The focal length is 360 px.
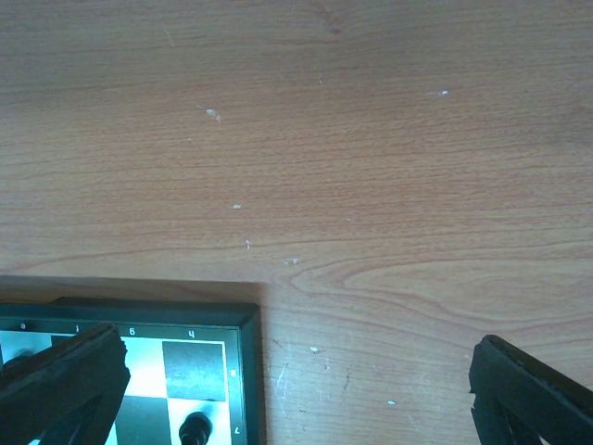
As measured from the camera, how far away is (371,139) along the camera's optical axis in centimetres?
16.6

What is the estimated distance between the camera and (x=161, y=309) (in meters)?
0.182

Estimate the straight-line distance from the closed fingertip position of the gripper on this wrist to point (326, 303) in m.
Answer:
0.088

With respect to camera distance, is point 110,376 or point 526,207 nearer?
point 110,376

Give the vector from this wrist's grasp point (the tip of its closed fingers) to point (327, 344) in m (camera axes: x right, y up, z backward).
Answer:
(0.015, -0.029, -0.090)

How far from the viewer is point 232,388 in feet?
0.586

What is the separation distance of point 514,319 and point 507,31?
128 mm

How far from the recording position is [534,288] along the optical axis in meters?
0.166

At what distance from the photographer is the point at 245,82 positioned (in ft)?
0.560

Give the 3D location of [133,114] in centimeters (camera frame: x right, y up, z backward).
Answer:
(-8.2, 5.4, -18.1)

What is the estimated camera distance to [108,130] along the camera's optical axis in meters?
0.184

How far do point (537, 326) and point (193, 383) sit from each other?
0.553 feet

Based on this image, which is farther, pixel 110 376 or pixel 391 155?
pixel 391 155

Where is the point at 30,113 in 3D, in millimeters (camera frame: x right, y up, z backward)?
(-141, 57, -189)

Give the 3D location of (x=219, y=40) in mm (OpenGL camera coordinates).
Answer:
(-37, 85, -169)

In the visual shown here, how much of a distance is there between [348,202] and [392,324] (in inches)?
2.51

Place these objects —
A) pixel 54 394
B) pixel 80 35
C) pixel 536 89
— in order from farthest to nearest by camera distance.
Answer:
1. pixel 80 35
2. pixel 536 89
3. pixel 54 394

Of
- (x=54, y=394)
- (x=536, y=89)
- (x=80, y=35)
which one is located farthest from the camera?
(x=80, y=35)

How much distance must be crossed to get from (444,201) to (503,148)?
3.4 centimetres

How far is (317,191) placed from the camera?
6.83 inches

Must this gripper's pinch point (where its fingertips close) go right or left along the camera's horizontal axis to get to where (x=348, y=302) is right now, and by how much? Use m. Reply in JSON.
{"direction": "right", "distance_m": 0.025}

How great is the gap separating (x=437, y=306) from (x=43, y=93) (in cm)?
22.7

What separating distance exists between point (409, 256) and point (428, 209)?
0.024 metres

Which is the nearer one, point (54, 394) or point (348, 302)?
point (54, 394)

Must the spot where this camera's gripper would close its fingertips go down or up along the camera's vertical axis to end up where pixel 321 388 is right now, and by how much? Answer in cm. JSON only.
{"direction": "down", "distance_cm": 5.4}

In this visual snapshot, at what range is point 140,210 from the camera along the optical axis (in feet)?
0.618

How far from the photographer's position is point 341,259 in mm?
177
